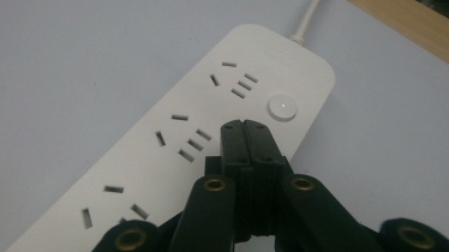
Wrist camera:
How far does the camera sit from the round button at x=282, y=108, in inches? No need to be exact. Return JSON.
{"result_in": 5}
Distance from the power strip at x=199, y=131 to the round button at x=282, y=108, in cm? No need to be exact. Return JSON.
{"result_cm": 4}
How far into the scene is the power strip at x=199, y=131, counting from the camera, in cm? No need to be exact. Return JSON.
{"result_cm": 12}
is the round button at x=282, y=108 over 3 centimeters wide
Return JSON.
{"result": false}
